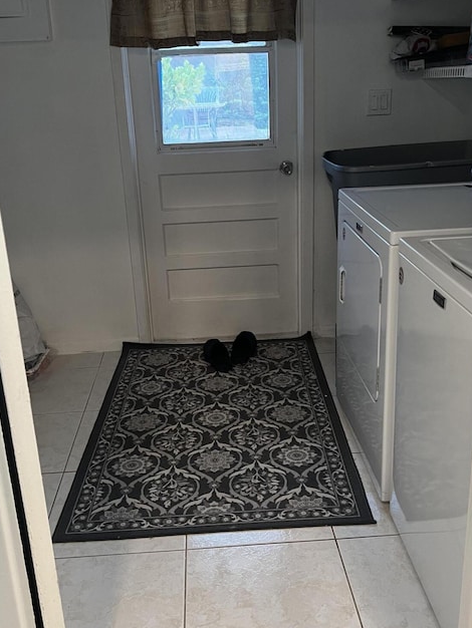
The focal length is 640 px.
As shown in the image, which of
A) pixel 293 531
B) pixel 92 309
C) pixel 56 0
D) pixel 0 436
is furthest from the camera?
pixel 92 309

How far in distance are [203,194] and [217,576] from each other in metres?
1.89

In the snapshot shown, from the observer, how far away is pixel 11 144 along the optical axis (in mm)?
2995

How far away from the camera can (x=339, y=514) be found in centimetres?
208

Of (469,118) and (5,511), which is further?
(469,118)

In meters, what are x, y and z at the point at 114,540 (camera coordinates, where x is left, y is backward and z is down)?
(0.38, -2.02, 0.71)

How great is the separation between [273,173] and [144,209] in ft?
2.20

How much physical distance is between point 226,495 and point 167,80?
1914 millimetres

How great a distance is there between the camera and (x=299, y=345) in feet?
10.9

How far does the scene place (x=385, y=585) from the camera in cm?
181

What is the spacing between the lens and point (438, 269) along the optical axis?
152 centimetres

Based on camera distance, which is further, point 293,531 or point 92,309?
point 92,309

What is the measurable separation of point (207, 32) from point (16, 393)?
7.32 feet

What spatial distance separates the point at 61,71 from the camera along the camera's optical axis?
290cm

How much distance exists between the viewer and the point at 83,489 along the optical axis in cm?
227

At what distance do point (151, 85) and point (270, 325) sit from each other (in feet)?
4.48

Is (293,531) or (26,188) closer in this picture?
(293,531)

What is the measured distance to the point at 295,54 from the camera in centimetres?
296

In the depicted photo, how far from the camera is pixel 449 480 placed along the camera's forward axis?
1507 millimetres

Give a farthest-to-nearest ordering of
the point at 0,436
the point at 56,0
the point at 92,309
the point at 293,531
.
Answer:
the point at 92,309 > the point at 56,0 > the point at 293,531 > the point at 0,436

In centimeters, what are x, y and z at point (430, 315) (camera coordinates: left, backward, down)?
(-48, -158, 0)

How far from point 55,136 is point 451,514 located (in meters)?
2.40

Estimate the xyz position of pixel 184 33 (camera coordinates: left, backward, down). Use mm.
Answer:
(229, -2799, -1245)
